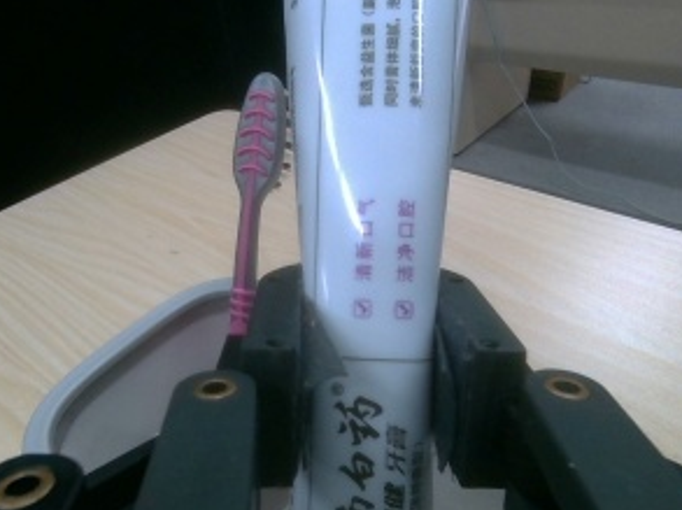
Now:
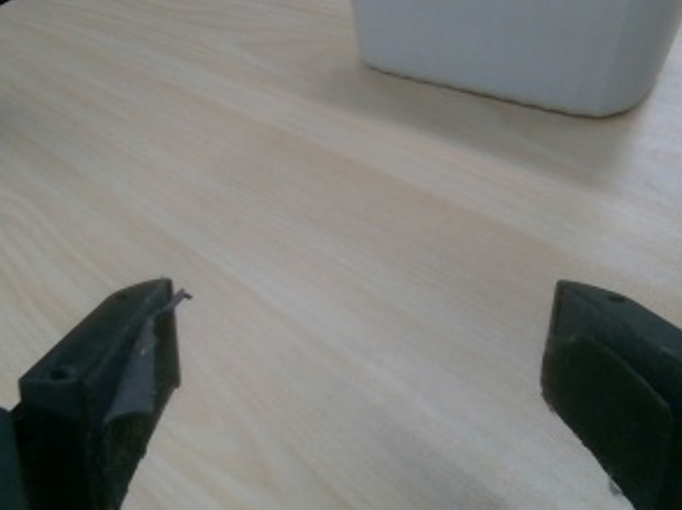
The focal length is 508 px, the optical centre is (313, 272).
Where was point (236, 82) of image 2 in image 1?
out of view
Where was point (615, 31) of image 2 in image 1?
out of view
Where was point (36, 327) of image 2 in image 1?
out of view
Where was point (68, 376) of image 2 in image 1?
on the gripper
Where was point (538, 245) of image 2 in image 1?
out of view
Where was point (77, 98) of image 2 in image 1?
out of view
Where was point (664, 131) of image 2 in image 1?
out of view
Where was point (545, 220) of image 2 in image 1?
out of view
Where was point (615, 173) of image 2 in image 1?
out of view
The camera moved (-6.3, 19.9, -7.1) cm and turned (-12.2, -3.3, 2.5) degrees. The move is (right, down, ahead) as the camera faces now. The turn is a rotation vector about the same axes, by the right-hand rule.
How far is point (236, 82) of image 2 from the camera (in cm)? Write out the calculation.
Same point in image 1: out of view, so can't triangulate
Estimated depth ≈ 29.8 cm
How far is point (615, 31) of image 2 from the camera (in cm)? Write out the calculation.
Same point in image 1: out of view, so can't triangulate
Estimated depth ≈ 18.8 cm
